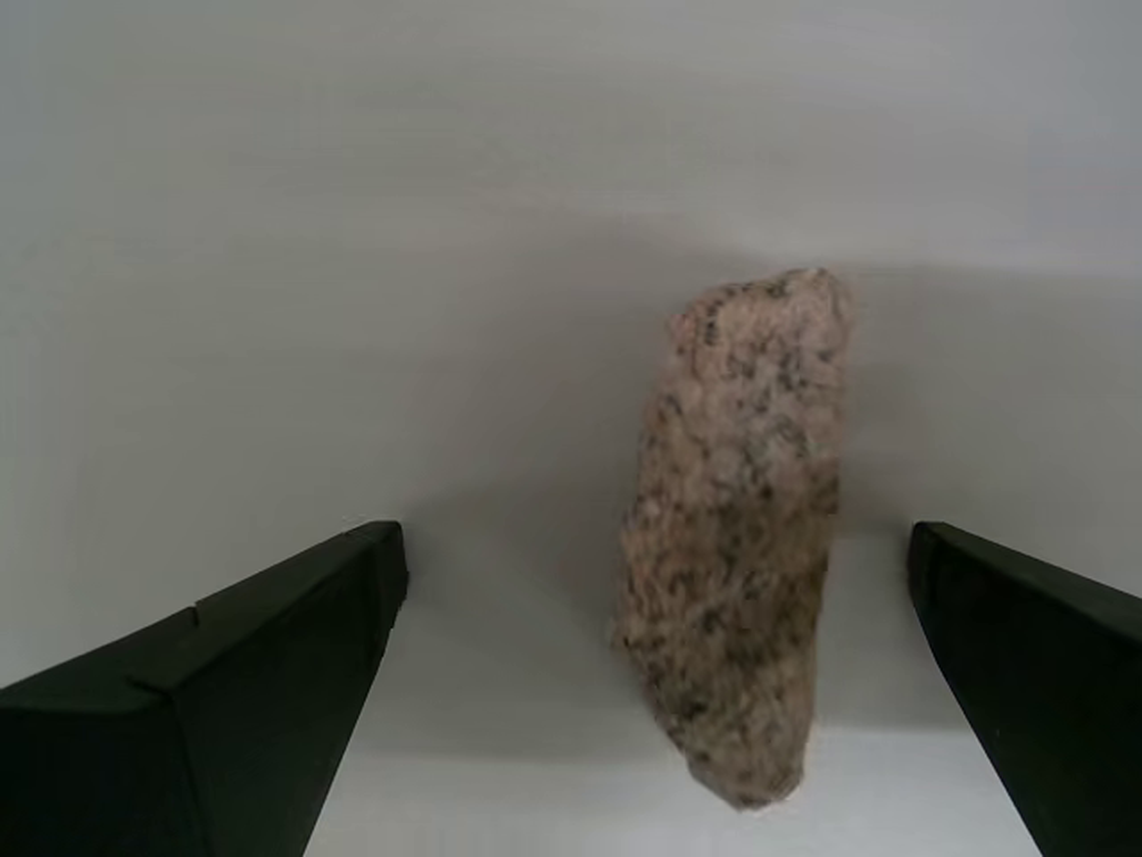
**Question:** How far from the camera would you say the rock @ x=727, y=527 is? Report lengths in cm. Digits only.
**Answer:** 7.7

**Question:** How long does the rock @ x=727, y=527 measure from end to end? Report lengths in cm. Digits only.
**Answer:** 6.2

